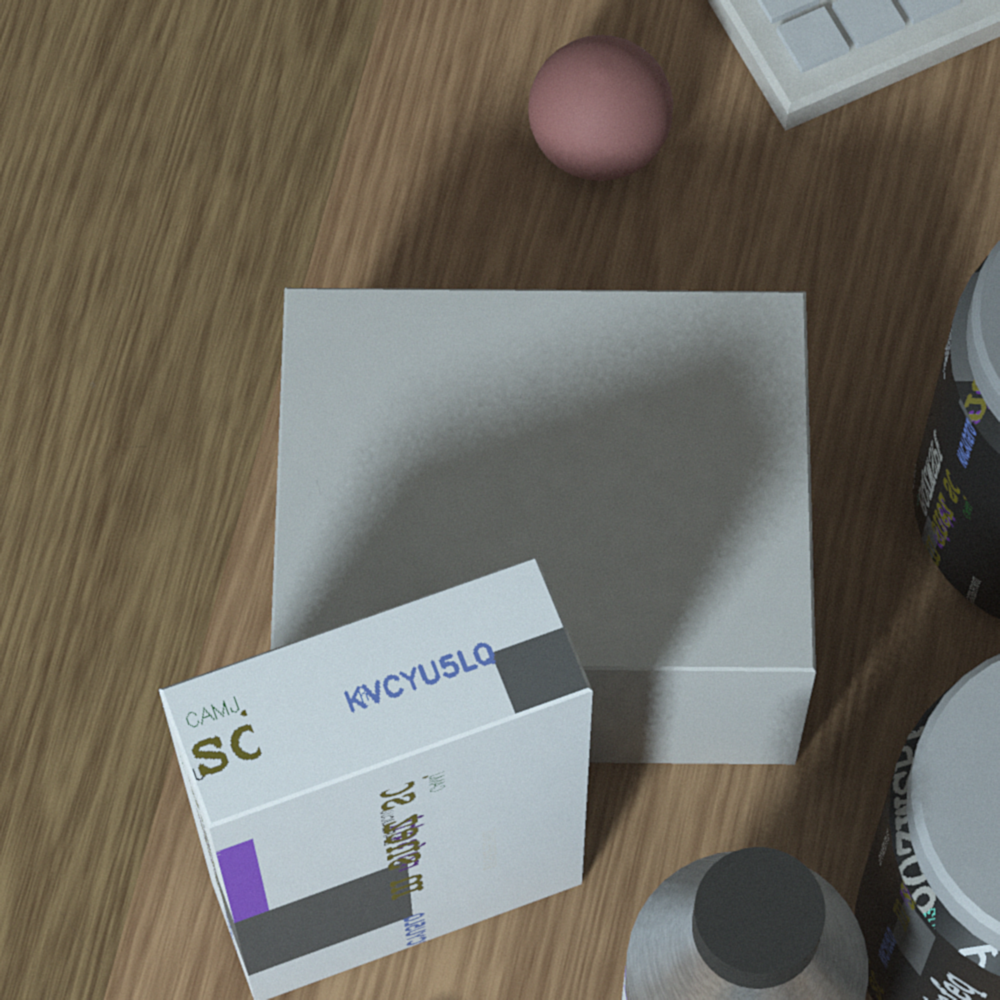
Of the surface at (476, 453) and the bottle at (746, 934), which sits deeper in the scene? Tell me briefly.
The surface at (476, 453) is more distant.
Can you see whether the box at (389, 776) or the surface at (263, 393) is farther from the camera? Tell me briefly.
The more distant is the surface at (263, 393).
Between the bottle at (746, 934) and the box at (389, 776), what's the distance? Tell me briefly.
About 0.092 m apart.
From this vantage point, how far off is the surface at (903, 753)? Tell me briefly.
0.865 m.
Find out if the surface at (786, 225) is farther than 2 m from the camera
No.
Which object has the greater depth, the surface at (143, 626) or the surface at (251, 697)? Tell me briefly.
The surface at (143, 626).
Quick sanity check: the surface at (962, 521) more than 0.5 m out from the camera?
Yes.
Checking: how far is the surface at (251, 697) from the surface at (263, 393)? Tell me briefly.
0.885 m
